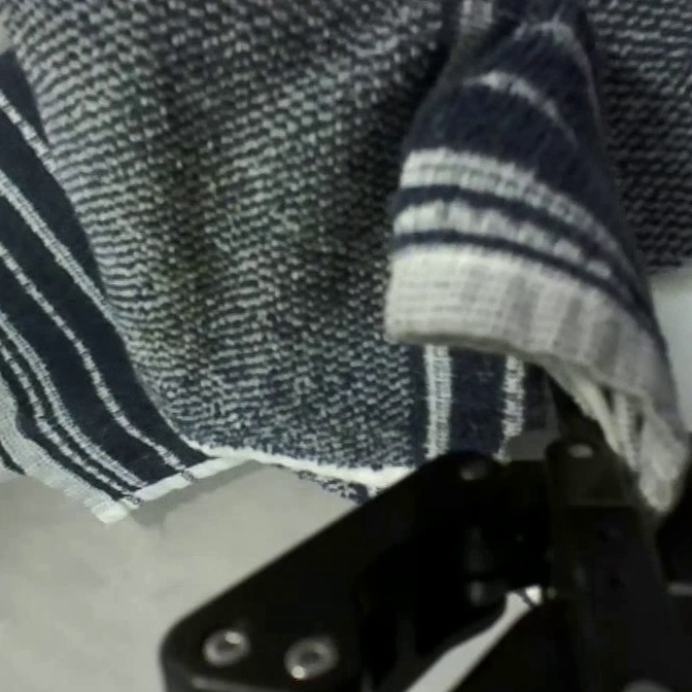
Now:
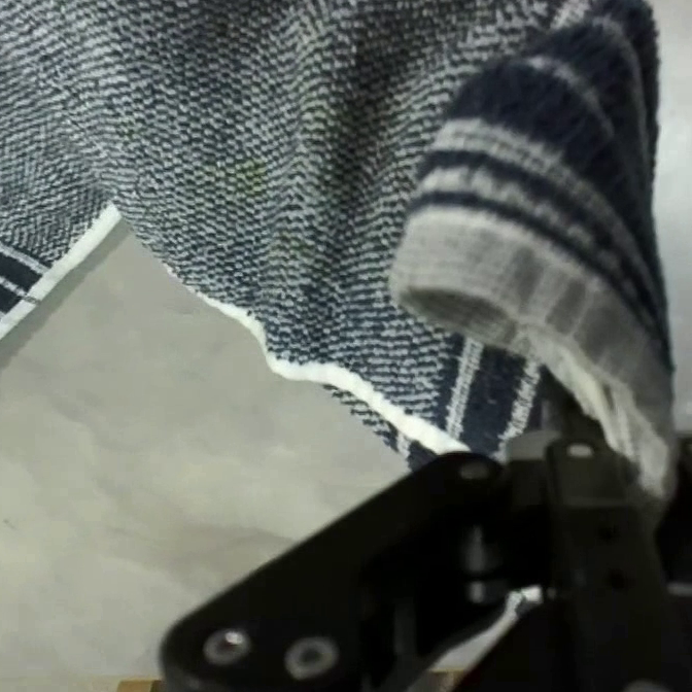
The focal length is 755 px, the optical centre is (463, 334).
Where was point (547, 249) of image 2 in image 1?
moved
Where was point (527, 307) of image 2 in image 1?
moved
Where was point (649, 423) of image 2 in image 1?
on the gripper
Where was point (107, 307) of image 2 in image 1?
hidden
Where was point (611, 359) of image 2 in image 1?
moved
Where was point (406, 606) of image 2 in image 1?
on the gripper
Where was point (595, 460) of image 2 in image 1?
on the gripper
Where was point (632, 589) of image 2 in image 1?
on the gripper
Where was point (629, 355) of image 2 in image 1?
moved
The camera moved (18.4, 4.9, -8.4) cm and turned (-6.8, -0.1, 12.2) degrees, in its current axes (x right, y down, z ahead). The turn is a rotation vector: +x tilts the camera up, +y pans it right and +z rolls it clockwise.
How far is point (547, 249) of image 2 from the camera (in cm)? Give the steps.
Same point in image 1: it moved, so can't triangulate
Depth ≈ 13.6 cm
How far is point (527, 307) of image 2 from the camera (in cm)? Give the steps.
Same point in image 1: it moved, so can't triangulate
Depth ≈ 13.6 cm
